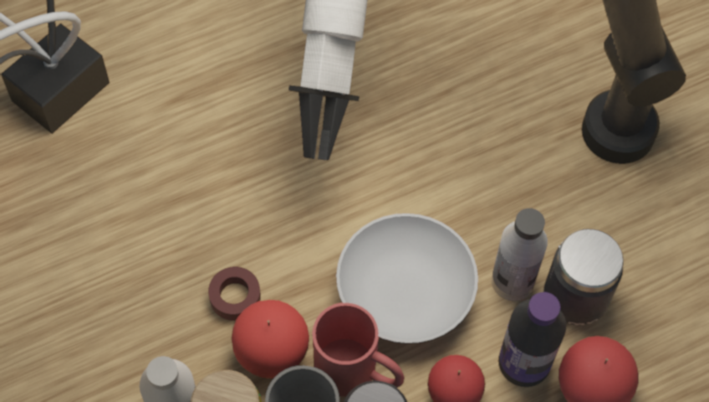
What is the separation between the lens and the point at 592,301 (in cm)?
136.2

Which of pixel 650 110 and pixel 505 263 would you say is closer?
pixel 505 263

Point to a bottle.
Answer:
(532, 340)

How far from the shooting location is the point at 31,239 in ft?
4.808

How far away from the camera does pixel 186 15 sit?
161.1 cm

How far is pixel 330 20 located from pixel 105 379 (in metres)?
0.448

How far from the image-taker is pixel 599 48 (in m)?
1.597

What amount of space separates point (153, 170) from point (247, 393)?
0.358m

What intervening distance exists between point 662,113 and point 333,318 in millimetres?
493

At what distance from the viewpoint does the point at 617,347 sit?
1.340 metres

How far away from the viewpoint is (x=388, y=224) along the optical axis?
1444mm

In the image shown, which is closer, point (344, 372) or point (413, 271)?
point (344, 372)

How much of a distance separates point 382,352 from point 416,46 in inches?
15.77

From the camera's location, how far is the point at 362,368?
1.323m

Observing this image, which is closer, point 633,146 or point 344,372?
point 344,372

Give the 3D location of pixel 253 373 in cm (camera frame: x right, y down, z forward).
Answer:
(-10.5, 17.9, 135.8)

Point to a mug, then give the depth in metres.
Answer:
(350, 342), 1.408 metres

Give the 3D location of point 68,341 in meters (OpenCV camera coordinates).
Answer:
(-0.309, 0.151, 1.409)

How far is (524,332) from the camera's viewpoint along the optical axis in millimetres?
1293
